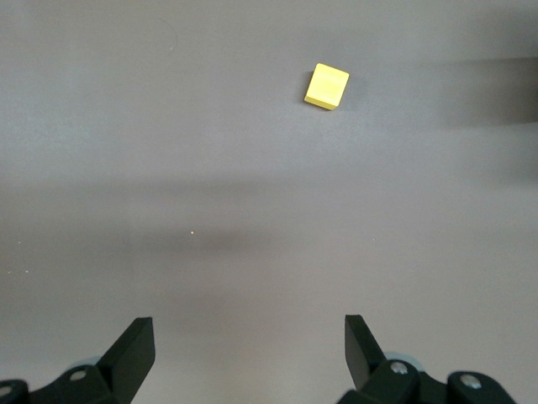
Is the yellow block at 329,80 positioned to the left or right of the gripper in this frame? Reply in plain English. The yellow block at 329,80? right.
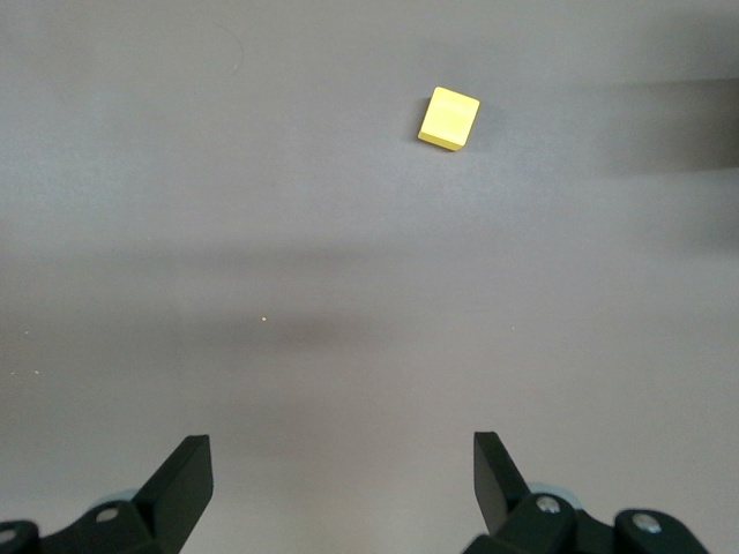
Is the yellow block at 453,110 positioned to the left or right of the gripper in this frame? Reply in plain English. The yellow block at 453,110? right.
